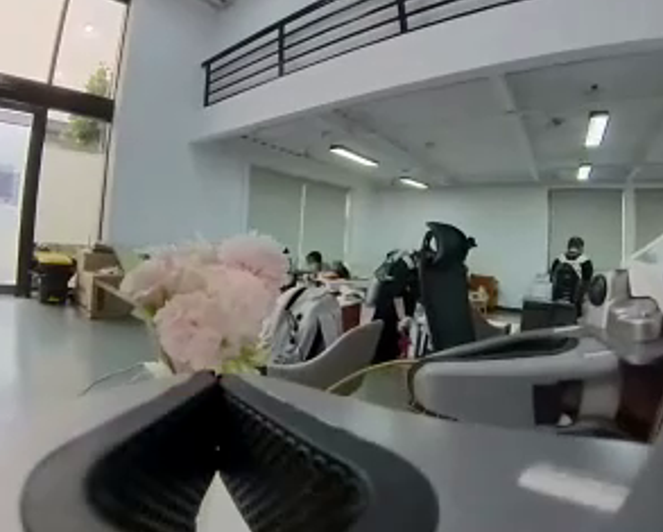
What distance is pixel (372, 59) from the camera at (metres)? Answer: Estimated at 2.891 m.
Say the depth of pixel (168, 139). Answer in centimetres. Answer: Around 414.7 cm.
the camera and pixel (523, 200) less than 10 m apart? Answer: yep
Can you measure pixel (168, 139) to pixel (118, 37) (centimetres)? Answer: 173.0 cm or so.
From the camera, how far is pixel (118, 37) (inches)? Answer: That's 136.8 in.
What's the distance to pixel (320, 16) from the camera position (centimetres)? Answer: Close to 332.9 cm.
